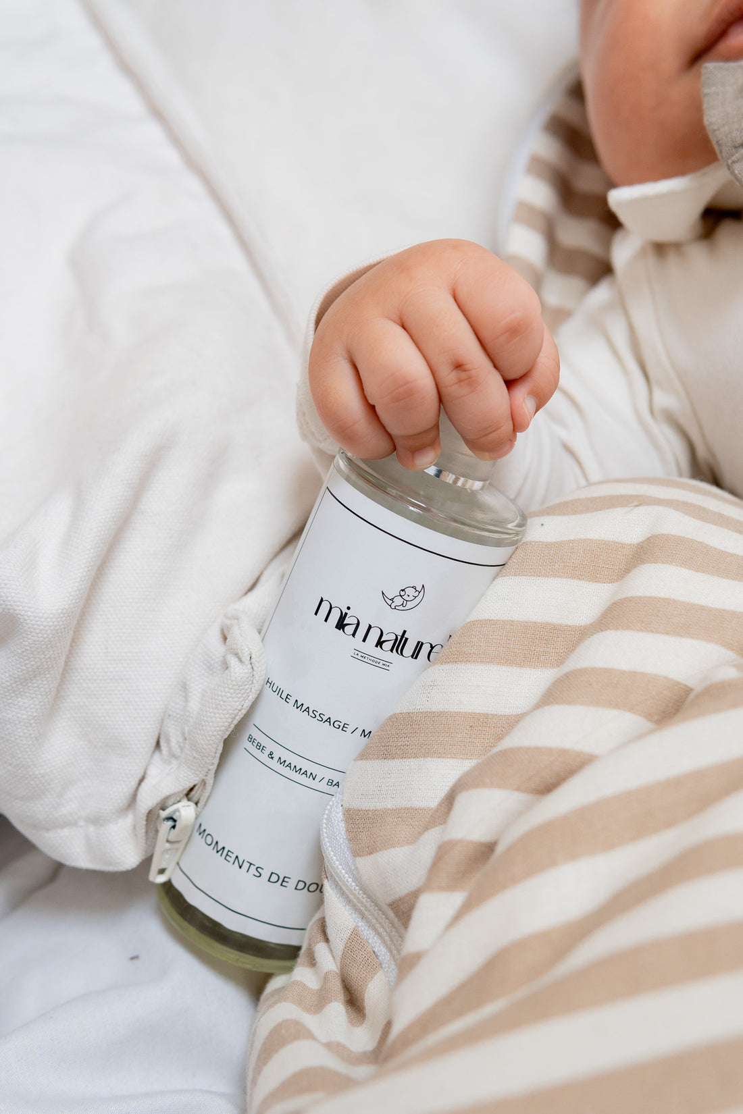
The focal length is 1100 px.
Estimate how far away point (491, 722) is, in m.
0.234
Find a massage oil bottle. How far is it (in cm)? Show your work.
Pixel: (329, 691)
Edges: (200, 945), (458, 437)
Apparent span = sqrt((458 - 200)**2 + (945 - 437)**2) = 570 px
True span ~ 13.0 cm
Depth = focal length * true span / apparent span = 1100 * 13.0 / 570 = 25.1 cm
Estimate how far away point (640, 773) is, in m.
0.195
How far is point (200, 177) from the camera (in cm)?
34.1
